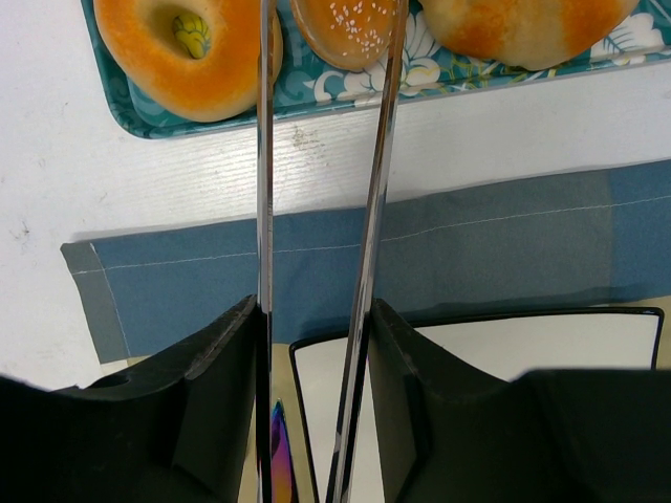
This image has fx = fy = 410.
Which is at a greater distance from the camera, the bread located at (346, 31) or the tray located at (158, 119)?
the tray
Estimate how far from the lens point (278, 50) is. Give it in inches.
8.4 in
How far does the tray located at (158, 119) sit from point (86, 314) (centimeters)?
13.8 cm
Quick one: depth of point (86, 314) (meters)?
0.271 m
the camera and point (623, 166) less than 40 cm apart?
yes
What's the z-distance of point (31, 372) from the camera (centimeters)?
28.9 cm
